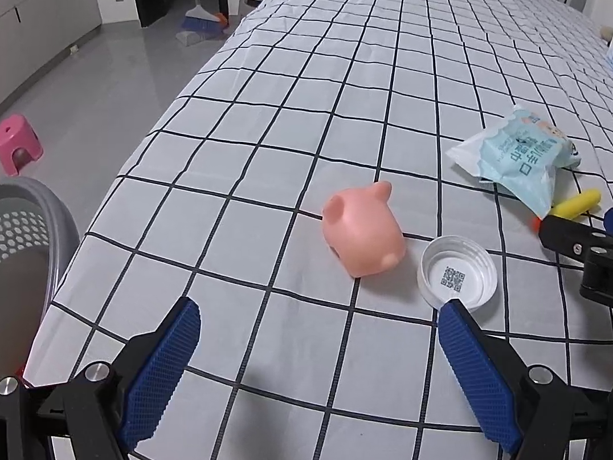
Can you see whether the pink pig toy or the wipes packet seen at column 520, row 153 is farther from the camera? wipes packet
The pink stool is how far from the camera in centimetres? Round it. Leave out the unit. 124
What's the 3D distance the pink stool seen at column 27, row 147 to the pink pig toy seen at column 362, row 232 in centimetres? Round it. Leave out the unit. 185
